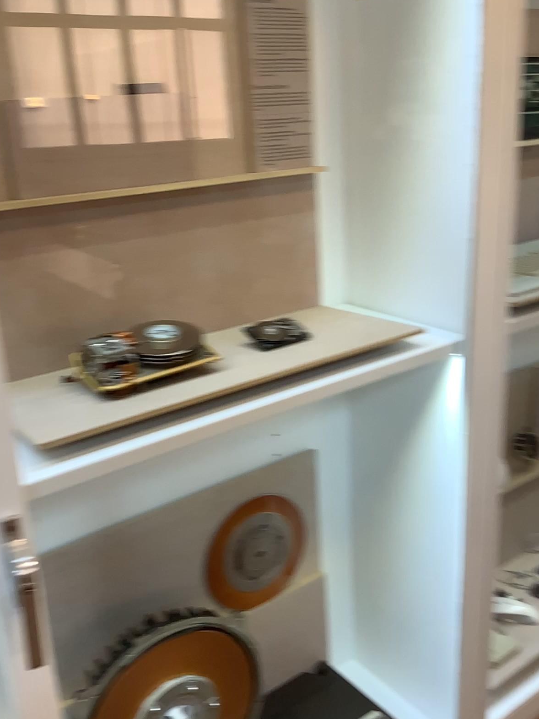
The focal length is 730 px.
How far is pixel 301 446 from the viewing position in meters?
1.67

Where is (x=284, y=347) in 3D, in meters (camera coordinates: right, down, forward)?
(0.03, -0.02, 1.28)

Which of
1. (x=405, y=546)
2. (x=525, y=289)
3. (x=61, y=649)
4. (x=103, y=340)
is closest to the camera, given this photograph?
(x=103, y=340)

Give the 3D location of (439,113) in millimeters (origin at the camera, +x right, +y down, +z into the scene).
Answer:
(309, -447, 1317)

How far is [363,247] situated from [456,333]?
31cm

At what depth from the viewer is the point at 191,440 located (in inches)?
43.1

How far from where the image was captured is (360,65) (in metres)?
1.43

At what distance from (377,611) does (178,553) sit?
22.7 inches

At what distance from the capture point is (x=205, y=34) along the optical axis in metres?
1.29

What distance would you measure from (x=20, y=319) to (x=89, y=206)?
0.22 meters

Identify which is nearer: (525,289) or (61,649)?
(61,649)

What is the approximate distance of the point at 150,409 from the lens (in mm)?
1064

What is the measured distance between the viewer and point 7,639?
3.12 feet

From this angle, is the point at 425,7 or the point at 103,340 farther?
the point at 425,7

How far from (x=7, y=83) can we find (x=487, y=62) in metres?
0.77

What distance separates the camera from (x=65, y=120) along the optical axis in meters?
1.17

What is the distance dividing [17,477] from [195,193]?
64 cm

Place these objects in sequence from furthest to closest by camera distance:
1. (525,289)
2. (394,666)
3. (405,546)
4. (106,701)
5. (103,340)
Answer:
(394,666) > (405,546) > (525,289) > (106,701) > (103,340)

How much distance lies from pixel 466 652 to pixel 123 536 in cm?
77

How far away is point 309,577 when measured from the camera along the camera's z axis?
1782 millimetres

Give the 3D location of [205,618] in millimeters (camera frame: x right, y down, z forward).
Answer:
(-125, 509, 1461)

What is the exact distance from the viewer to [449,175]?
1.30m
